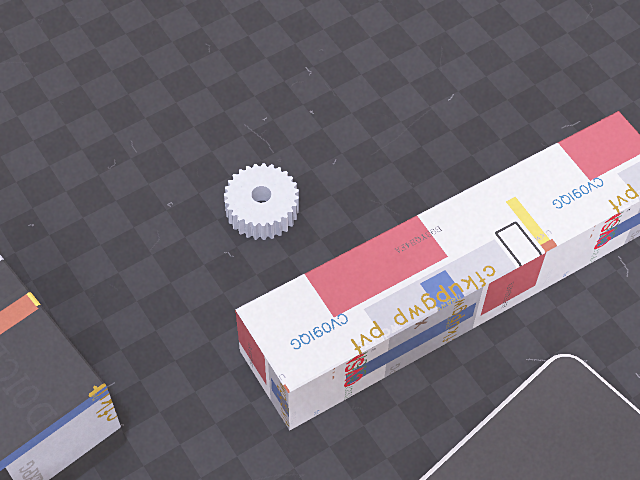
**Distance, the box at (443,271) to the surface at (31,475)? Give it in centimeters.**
18.7 centimeters

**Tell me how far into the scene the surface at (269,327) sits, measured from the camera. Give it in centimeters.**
50.3 centimeters

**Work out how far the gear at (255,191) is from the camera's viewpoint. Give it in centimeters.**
57.5 centimeters

